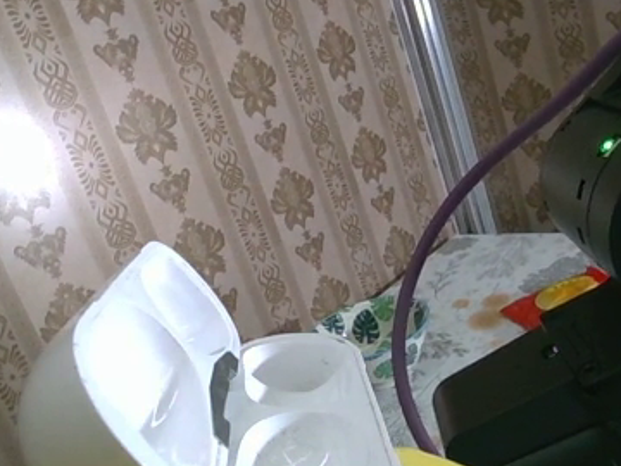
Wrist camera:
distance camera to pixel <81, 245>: 598 millimetres
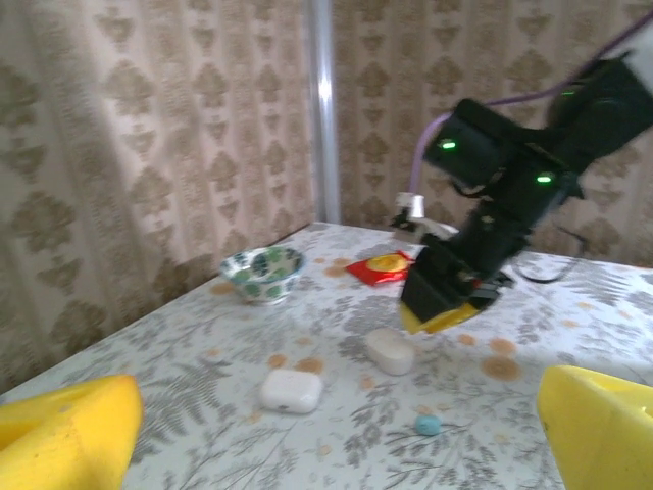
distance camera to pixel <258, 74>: 703 millimetres
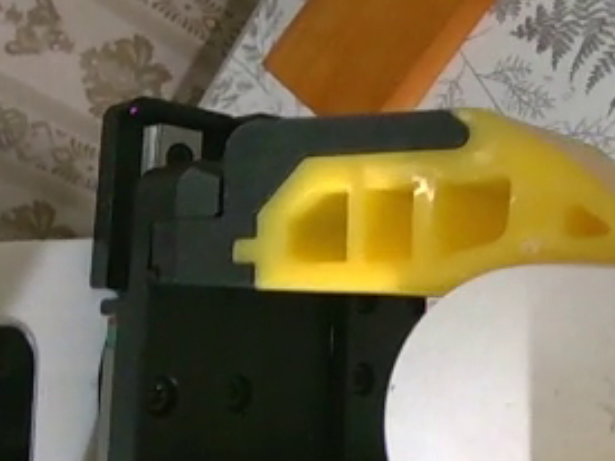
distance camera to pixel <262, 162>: 133 millimetres
